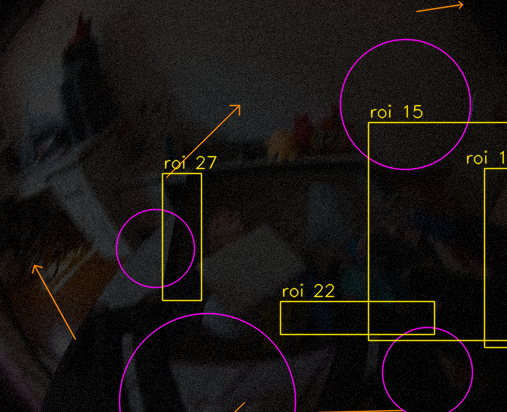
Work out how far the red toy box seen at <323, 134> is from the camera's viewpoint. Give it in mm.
~1046 mm

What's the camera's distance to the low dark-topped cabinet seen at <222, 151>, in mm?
~1120 mm

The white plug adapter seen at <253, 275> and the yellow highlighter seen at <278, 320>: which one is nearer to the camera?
the white plug adapter

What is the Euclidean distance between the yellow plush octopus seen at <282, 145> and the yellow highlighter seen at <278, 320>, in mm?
~943 mm

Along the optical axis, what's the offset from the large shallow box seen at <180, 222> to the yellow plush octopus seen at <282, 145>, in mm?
~772 mm

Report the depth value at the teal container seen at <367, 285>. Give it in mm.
~139 mm

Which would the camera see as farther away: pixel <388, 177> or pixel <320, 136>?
pixel <388, 177>

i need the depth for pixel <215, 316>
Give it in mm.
~115 mm

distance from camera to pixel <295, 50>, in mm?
~864 mm

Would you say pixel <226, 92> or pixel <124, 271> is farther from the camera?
pixel <226, 92>

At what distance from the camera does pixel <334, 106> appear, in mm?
~1111 mm

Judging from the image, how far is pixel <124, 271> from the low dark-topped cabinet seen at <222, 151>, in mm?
~1005 mm

